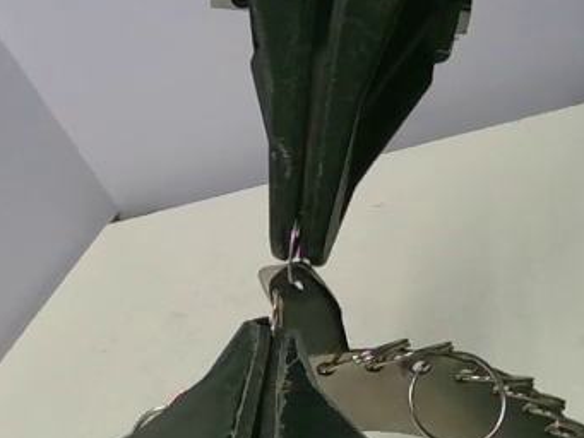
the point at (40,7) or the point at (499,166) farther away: the point at (40,7)
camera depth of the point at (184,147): 926mm
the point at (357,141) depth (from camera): 183mm
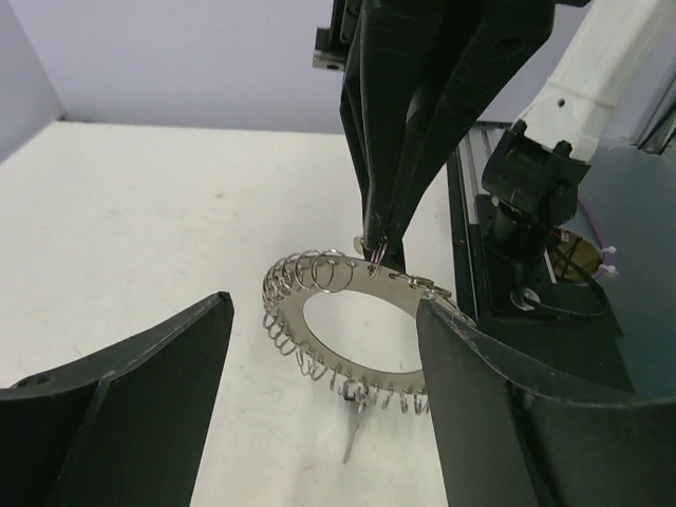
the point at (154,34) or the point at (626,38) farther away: the point at (154,34)
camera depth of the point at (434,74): 151mm
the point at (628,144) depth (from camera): 652mm
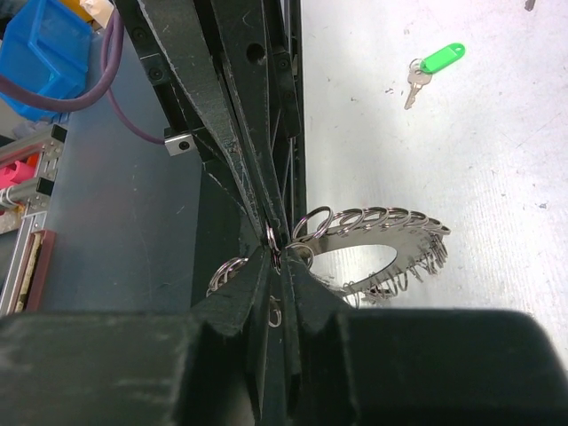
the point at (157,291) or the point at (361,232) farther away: the point at (157,291)
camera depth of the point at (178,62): 140mm
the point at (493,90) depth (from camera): 350mm
